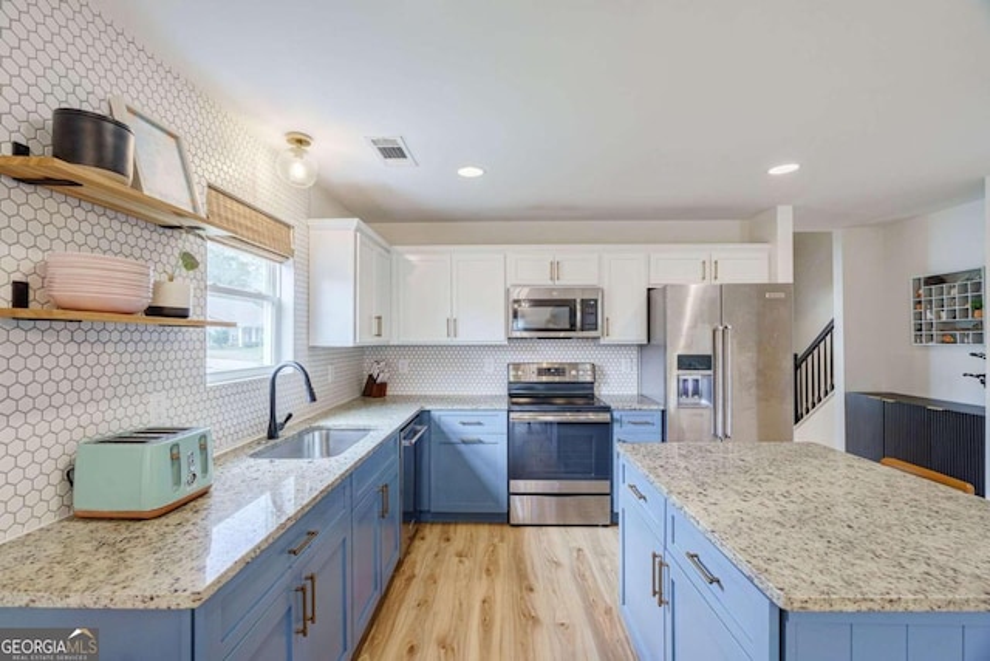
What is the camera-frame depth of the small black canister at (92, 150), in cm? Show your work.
Edge pixels: (51, 125), (133, 156)
Real size across the line of sight ~ 23.9 cm
Size in the image = sqrt((133 - 51)**2 + (156 - 125)**2) = 88 px
Focal length ~ 430 px
Depth = focal length * real size / size in the image = 430 * 23.9 / 88 = 116.8 cm
